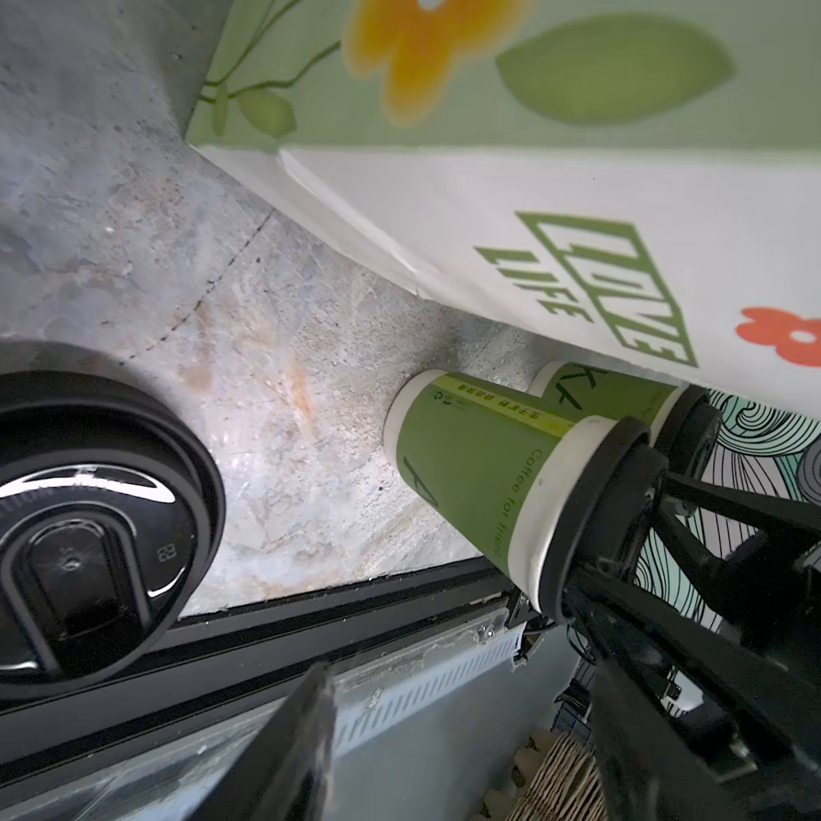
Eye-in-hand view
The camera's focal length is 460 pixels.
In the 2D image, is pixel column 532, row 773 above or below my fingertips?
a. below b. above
a
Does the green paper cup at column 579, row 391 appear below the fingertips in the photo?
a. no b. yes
a
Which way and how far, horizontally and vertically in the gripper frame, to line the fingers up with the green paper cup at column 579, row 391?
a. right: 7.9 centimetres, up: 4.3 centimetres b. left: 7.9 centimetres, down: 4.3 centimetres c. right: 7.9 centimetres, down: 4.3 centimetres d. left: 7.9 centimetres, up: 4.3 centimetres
c
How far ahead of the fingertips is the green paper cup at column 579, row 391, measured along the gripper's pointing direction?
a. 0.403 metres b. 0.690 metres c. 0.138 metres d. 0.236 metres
d
